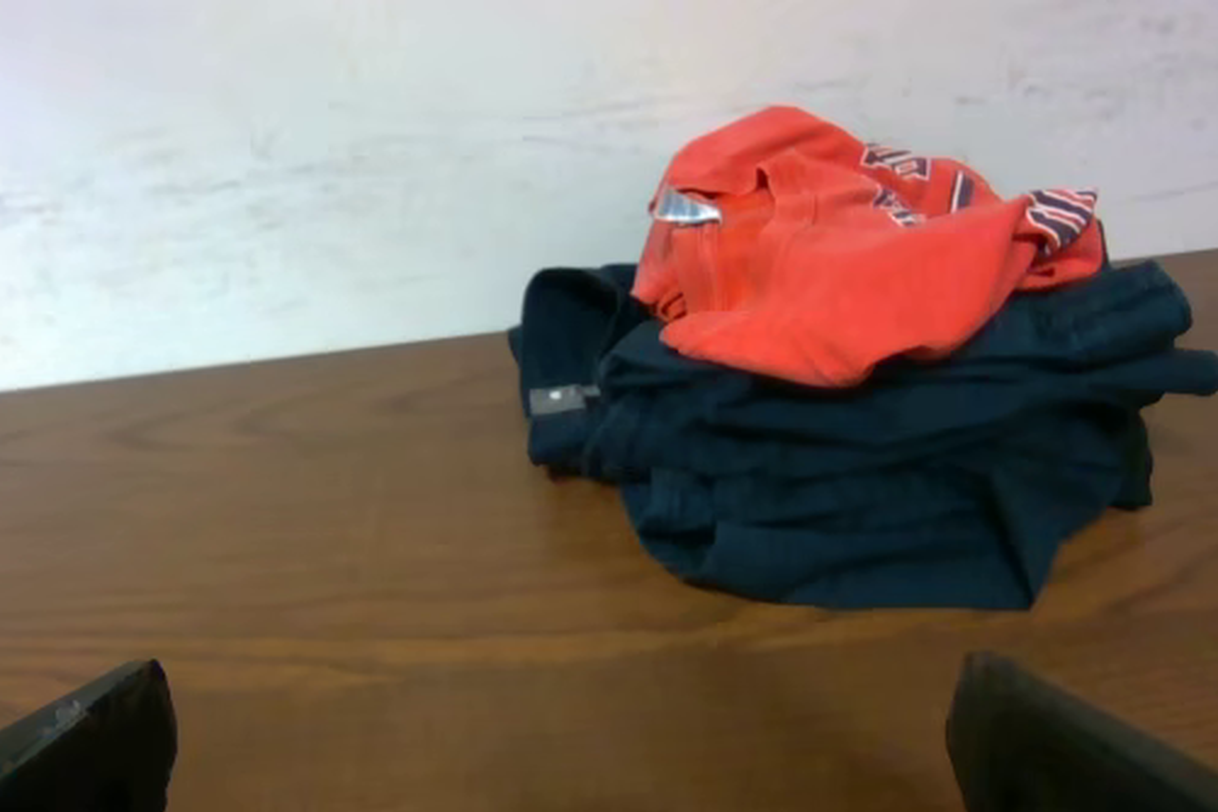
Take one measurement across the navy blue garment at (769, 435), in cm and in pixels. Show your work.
Actual size ~ 28.3 cm
Edge pixels: (531, 437), (1146, 434)
Size in the image = sqrt((1146 - 531)**2 + (437 - 434)**2) = 615 px
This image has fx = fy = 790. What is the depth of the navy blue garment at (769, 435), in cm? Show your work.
Distance = focal length * actual size / size in the image = 790 * 28.3 / 615 = 36.4 cm
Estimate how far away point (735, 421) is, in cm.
34.7
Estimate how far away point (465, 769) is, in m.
0.285
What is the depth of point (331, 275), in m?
0.600
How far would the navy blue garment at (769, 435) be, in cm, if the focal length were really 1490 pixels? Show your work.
Distance = focal length * actual size / size in the image = 1490 * 28.3 / 615 = 68.6 cm
